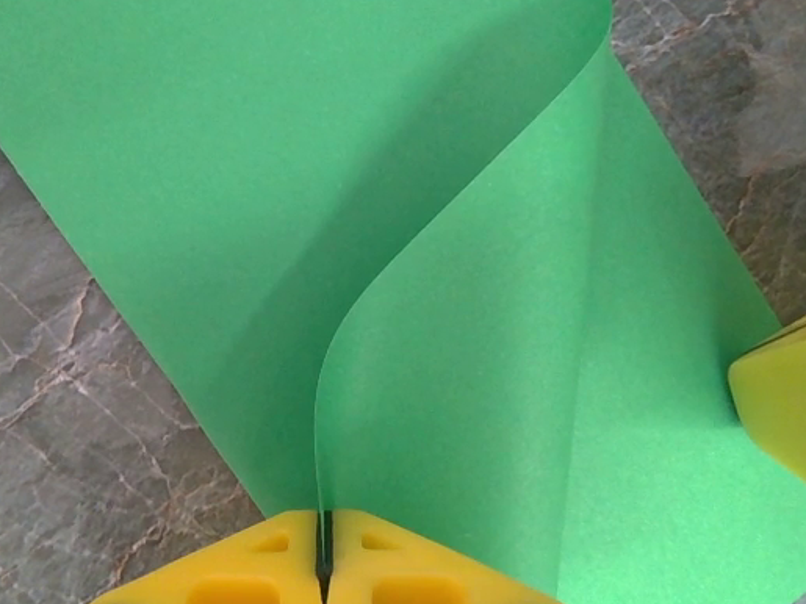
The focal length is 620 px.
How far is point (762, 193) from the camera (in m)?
0.111
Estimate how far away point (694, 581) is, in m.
0.109
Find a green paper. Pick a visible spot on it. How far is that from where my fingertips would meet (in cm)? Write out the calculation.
Where the fingertips would meet: pixel (324, 543), depth ≈ 9.4 cm
Green paper: pixel (367, 180), depth ≈ 10.2 cm
Forward = object depth − fingertip depth = 10.2 − 9.4 = 0.8 cm
Right of the fingertips ≈ 0.7 cm
Down from the fingertips ≈ -5.7 cm
Distance = √(forward² + right² + down²) = √(0.8² + 0.7² + (-5.7)²) = 5.8 cm
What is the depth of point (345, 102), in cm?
10.1
